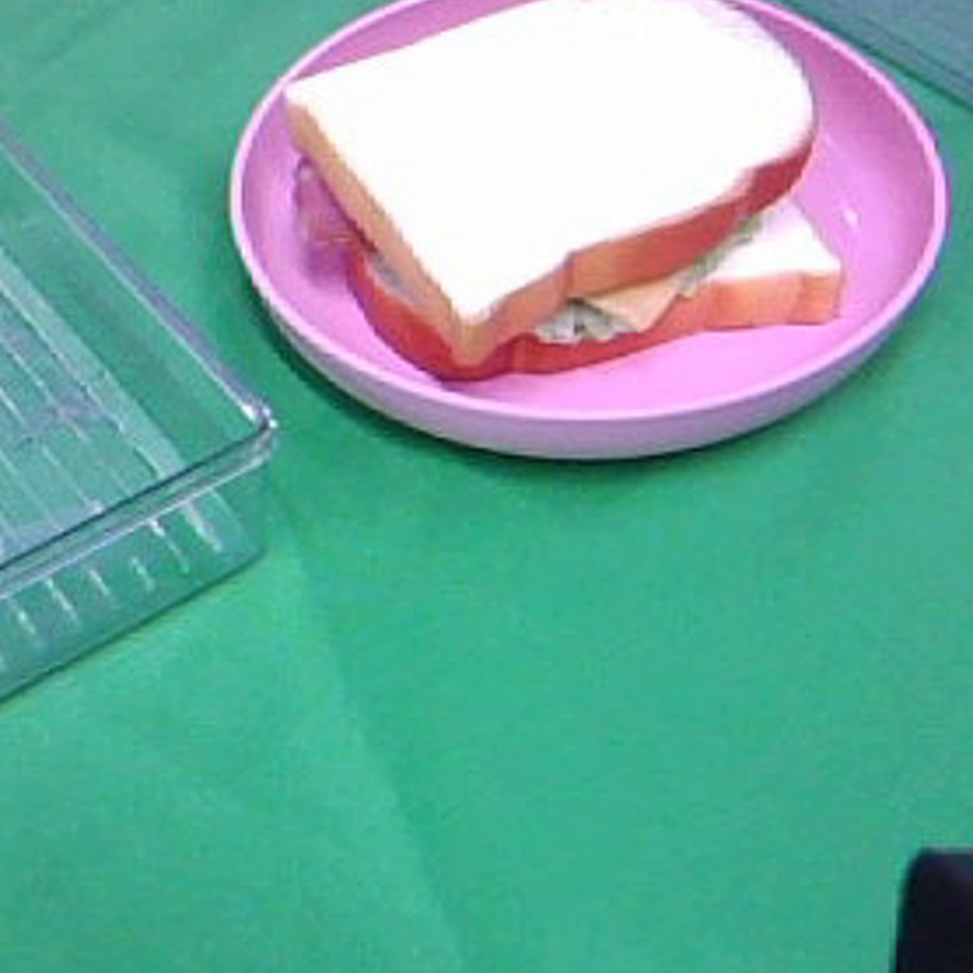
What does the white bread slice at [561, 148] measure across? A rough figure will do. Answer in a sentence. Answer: The real width of the white bread slice at [561, 148] is roughly 5 inches.
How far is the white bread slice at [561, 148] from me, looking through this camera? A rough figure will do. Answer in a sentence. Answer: The depth of the white bread slice at [561, 148] is 19 inches.
